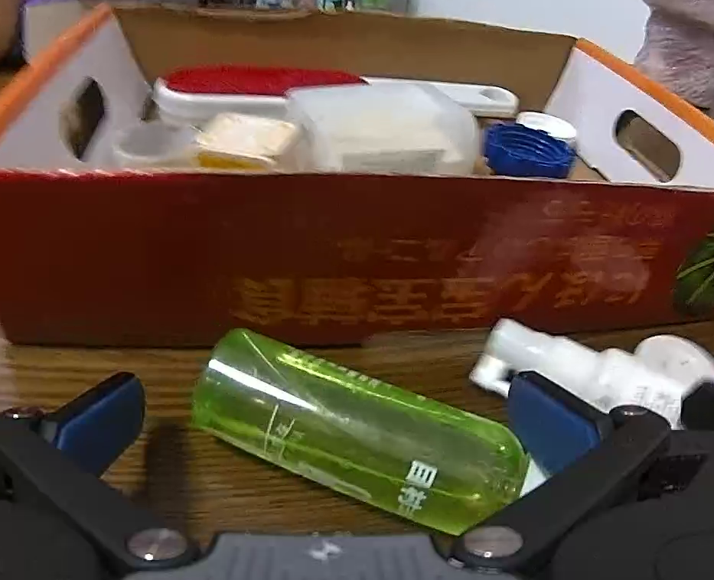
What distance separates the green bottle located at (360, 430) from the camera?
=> approx. 14.2 cm
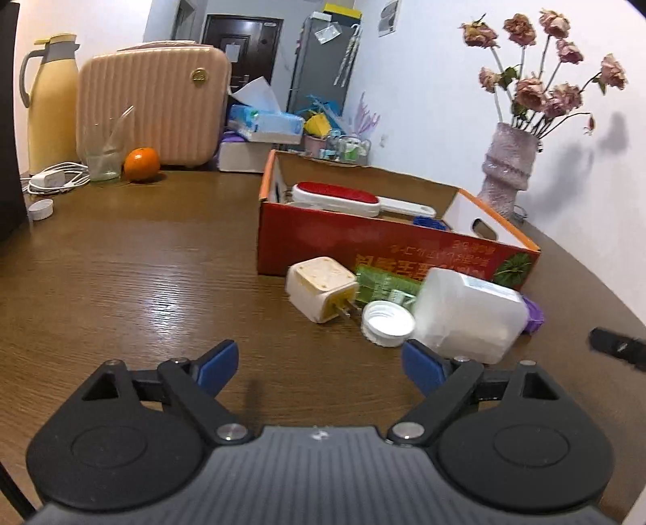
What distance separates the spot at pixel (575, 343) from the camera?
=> approx. 27.1 cm
